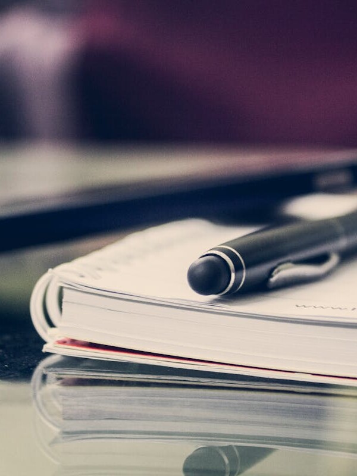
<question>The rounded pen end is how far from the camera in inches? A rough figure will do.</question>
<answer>~8 inches</answer>
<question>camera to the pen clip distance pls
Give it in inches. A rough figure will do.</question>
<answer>~9 inches</answer>
